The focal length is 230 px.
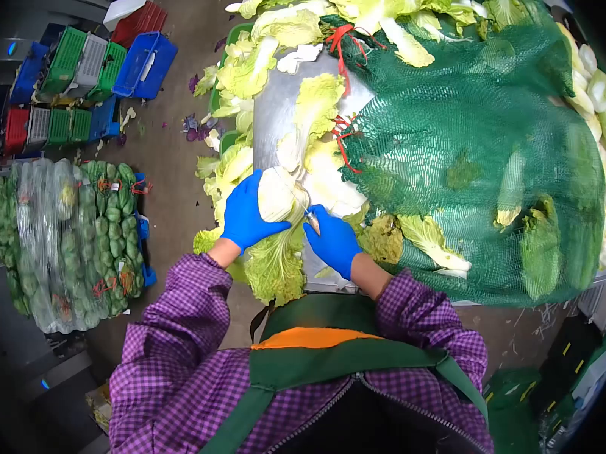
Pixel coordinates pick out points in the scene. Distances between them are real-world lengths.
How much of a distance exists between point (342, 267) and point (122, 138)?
229.3 cm

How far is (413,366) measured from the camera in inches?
7.15

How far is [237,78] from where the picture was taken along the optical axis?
0.475m

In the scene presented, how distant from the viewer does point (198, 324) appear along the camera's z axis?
0.358 m

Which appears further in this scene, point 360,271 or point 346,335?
point 360,271

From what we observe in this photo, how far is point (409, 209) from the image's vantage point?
39.0 cm

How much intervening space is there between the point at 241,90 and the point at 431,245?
56.2 cm

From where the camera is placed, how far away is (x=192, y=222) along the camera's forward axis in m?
1.514

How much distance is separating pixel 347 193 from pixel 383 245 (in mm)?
129

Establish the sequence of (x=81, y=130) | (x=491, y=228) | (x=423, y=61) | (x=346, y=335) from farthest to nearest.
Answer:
(x=81, y=130)
(x=491, y=228)
(x=423, y=61)
(x=346, y=335)

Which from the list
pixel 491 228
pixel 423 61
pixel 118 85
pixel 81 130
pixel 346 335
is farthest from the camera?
pixel 81 130

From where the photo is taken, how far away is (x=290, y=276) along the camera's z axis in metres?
0.522

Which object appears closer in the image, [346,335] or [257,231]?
[346,335]

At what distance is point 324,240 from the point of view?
1.305 feet

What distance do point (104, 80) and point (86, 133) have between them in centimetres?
74.2

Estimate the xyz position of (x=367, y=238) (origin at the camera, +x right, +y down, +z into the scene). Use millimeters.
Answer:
(130, 24, 456)

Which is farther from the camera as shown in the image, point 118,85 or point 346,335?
point 118,85

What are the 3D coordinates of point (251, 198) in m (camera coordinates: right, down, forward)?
(-0.096, -0.053, 0.424)

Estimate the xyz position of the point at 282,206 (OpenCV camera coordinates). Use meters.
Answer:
(-0.038, -0.038, 0.430)

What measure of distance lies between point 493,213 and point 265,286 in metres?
0.545

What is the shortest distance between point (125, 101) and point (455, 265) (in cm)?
262.4

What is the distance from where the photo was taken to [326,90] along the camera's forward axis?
42.5cm

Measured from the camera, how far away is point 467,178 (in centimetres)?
38.0
